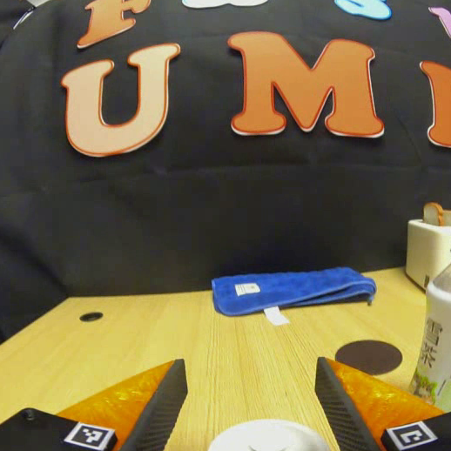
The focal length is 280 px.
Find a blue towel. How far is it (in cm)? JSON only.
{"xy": [252, 292], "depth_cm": 62.0}
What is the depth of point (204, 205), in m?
0.624
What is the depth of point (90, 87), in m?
0.495
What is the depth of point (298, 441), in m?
0.155
